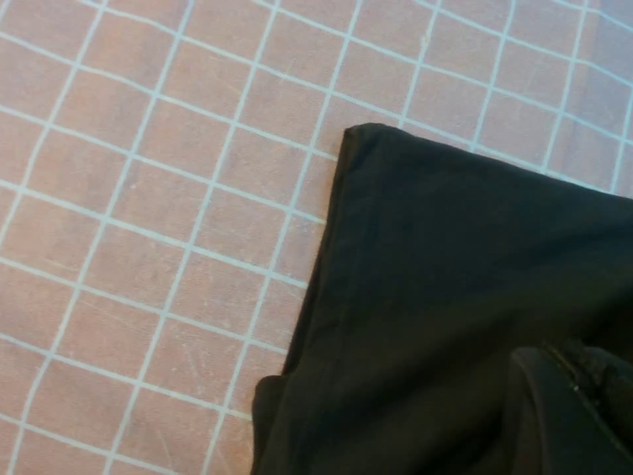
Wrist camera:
Question: Not the pixel distance, the real one: how far is the shirt at (467, 264) from the surface at (46, 99)? Tell me briefly.
Answer: Roughly 10 inches.

Question: need distance the surface at (208, 189) to the surface at (62, 133)
Tell me briefly.
Answer: Just about 3 inches.

Question: What is the Euclidean distance between the surface at (513, 417) and the surface at (413, 284)? Tell me briefly.
Answer: About 9 inches apart.

Question: Based on this photo, what's the distance between the surface at (285, 52) and the surface at (540, 338)? Answer in a sentence.
Answer: That's roughly 9 inches.

